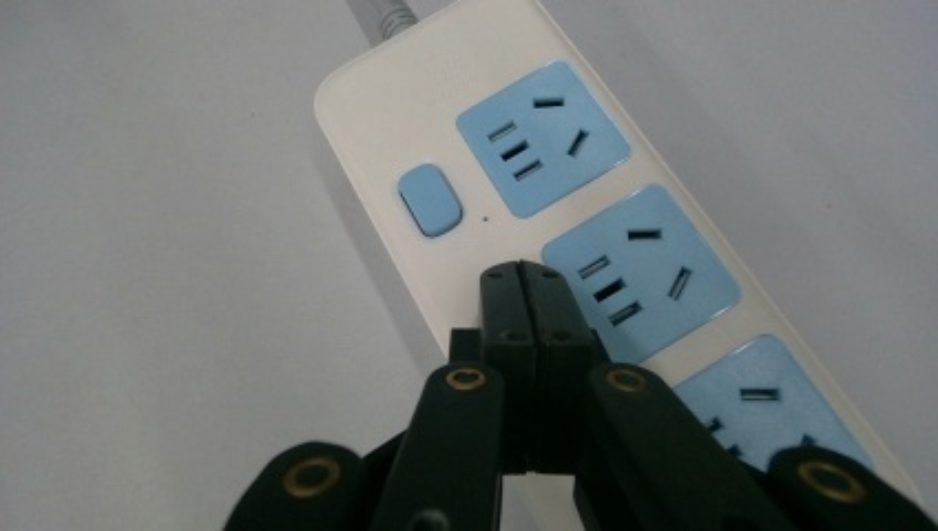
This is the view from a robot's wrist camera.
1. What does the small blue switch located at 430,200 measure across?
roughly 1.2 centimetres
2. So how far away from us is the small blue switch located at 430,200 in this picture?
roughly 12.0 centimetres
